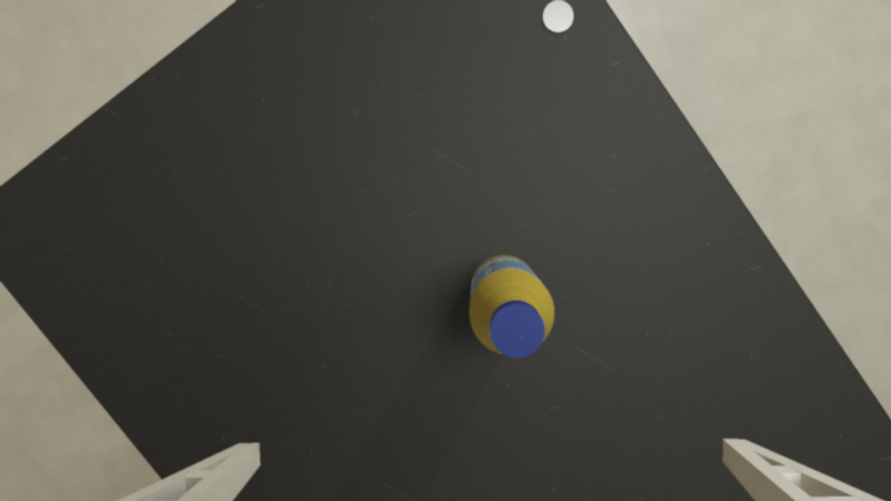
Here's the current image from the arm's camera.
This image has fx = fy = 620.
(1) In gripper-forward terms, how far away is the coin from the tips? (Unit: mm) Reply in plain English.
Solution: Along the gripper's pointing direction, the coin lies ahead of the fingertips by 362 millimetres.
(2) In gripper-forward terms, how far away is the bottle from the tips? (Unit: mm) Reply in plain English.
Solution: Along the gripper's pointing direction, the bottle lies ahead of the fingertips by 194 millimetres.
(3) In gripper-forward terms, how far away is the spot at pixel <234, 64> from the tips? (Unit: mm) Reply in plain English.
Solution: Along the gripper's pointing direction, the spot at pixel <234, 64> lies ahead of the fingertips by 360 millimetres.
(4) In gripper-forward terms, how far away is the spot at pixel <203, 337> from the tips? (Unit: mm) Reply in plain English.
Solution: Along the gripper's pointing direction, the spot at pixel <203, 337> lies ahead of the fingertips by 361 millimetres.
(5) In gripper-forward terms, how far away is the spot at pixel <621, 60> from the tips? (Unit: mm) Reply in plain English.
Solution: Along the gripper's pointing direction, the spot at pixel <621, 60> lies ahead of the fingertips by 365 millimetres.
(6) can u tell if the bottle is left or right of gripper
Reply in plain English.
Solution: In the photo, the bottle is found to the right of the gripper.
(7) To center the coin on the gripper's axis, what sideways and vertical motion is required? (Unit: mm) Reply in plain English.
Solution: For a straight-on approach to the coin, shift the end effector 55 millimetres right and 205 millimetres up.
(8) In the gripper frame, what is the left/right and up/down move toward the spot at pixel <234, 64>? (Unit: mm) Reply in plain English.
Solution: In the plane perpendicular to the gripper's axis, the tool must move to align with the spot at pixel <234, 64> by 201 millimetres left and 170 millimetres up.
